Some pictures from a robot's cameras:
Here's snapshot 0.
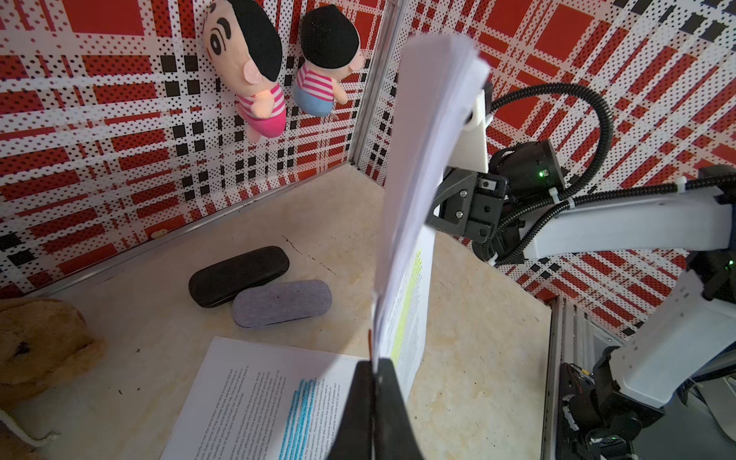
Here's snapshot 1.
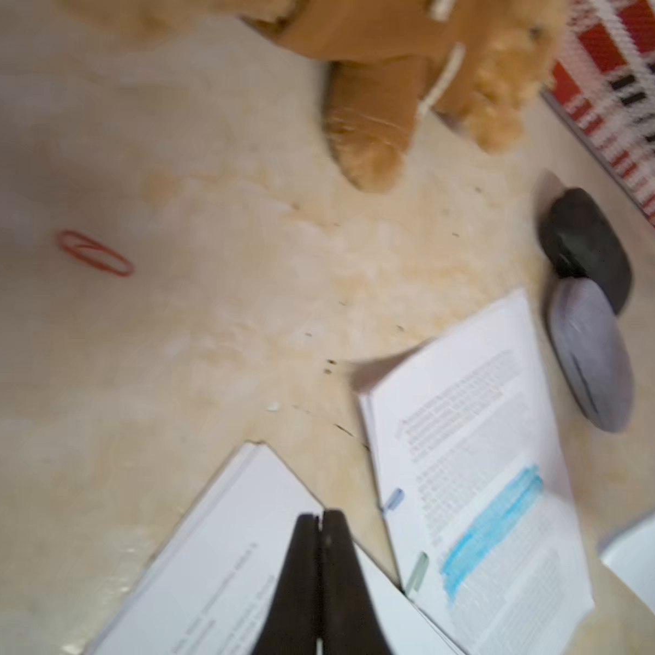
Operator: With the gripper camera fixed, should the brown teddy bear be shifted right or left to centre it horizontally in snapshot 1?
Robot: left
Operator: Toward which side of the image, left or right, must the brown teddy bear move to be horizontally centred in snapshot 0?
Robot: right
